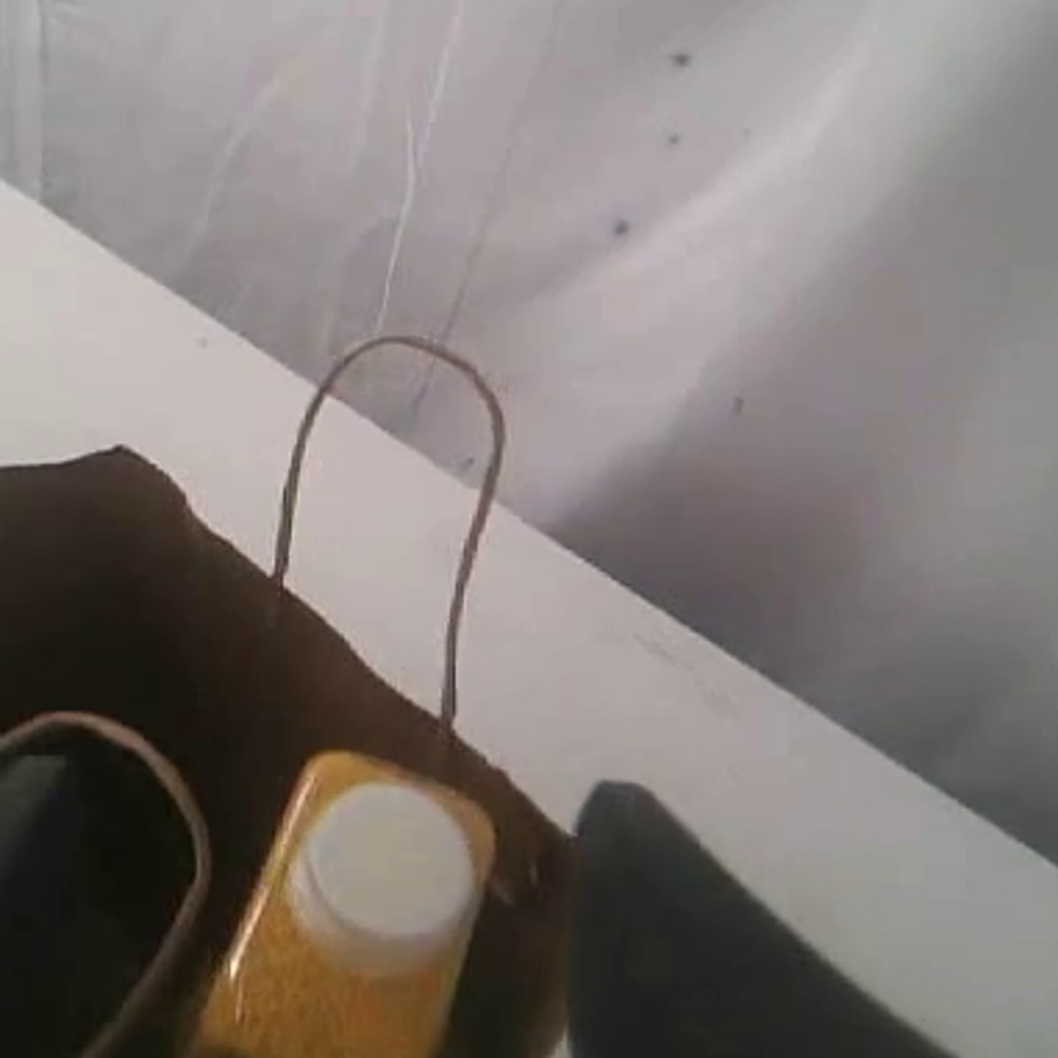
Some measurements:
Q: the white cap, width
A: 4.3 cm
